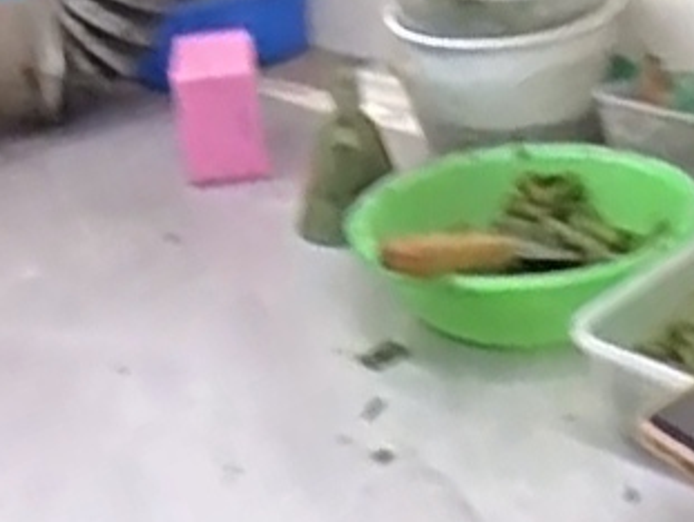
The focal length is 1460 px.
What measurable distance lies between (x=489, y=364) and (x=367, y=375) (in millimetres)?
68

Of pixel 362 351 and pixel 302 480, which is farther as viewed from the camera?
pixel 362 351

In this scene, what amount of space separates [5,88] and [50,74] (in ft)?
0.146

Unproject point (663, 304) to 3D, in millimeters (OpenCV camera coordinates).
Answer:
(163, 23, 742)

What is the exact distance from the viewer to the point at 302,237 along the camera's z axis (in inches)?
38.80

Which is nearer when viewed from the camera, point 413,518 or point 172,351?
point 413,518

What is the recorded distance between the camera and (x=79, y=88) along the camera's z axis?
3.901ft

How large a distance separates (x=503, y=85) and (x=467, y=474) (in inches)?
13.68

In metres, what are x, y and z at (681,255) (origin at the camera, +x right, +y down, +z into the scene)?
(0.177, -0.003, 0.759)

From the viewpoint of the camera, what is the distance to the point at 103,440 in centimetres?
78.9

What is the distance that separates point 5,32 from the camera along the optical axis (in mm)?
1140

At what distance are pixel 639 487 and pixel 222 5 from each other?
2.397 feet

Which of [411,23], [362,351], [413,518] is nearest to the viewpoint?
[413,518]

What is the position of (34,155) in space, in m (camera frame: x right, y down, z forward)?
(-0.248, -0.085, 1.205)

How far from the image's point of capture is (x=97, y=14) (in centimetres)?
120.0

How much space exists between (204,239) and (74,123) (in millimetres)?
246

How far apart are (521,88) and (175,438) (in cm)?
35.4

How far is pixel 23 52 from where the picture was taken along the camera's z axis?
1.144 metres

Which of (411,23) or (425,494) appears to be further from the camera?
(411,23)

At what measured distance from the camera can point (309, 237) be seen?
98.3cm

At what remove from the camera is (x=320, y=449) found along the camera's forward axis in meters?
0.738

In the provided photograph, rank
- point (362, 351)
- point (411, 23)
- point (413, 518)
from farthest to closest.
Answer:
point (411, 23) → point (362, 351) → point (413, 518)

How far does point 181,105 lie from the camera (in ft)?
3.447
